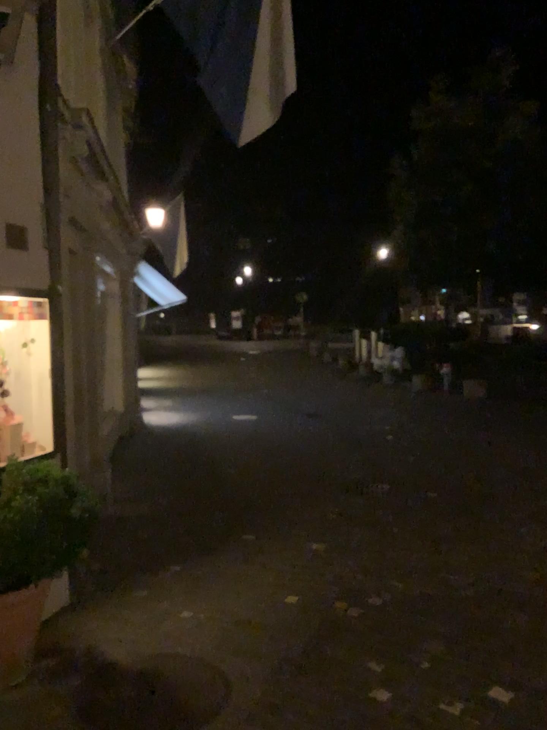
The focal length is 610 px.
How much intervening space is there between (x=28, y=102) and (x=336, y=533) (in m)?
3.73

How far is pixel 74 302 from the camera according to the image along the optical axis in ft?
14.3

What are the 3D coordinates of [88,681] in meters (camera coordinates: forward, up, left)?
(2.88, -1.52, 0.86)

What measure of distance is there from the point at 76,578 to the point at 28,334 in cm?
164

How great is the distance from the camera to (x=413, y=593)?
12.5ft

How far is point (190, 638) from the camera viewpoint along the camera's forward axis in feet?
10.8

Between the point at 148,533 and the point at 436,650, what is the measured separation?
2.64m

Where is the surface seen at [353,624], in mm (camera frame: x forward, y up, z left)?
(3412, -1486, -450)

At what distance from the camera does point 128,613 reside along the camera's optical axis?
141 inches

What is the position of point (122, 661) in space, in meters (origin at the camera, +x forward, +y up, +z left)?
(3.06, -1.51, 0.75)

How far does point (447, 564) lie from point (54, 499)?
9.13ft

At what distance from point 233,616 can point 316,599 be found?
1.76 ft

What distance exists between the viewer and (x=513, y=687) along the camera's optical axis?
2770 mm

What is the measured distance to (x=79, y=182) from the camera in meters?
4.47

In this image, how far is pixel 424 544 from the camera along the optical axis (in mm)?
4684

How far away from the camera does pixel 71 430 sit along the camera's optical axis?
4359 mm

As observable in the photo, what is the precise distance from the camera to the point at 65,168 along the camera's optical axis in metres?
4.07
